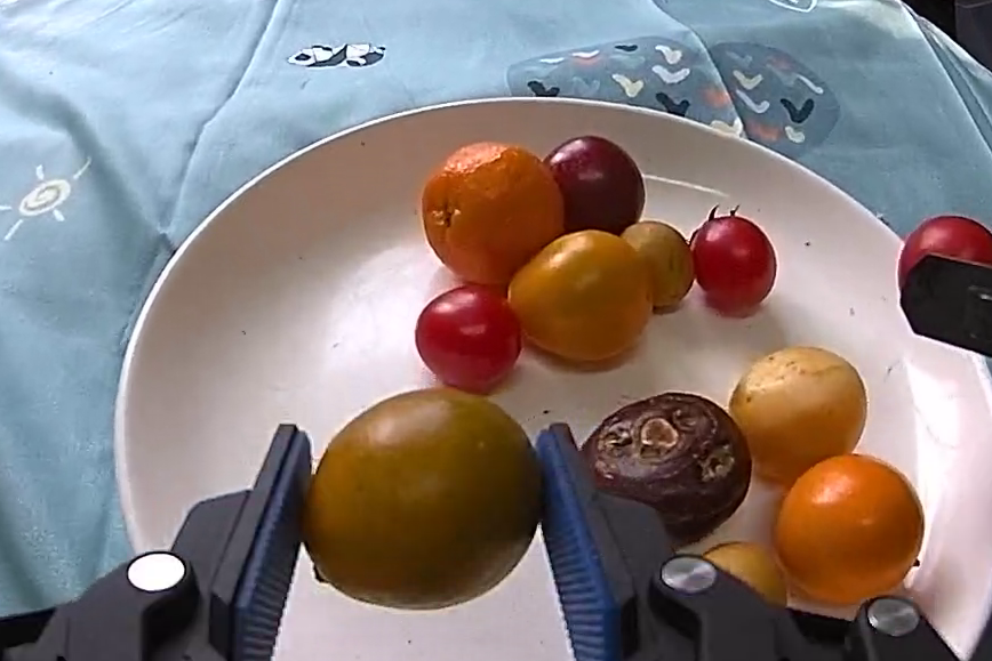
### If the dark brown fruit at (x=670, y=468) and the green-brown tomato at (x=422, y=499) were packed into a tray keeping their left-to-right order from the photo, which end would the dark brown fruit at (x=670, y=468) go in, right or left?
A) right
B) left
A)

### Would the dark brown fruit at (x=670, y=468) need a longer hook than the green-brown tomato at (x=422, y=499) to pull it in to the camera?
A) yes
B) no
A)

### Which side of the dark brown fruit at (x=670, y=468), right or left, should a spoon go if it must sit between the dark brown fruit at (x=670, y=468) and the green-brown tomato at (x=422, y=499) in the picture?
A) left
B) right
A)

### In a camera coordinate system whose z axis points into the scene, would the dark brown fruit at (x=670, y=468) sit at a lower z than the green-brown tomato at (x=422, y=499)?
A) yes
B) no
B)

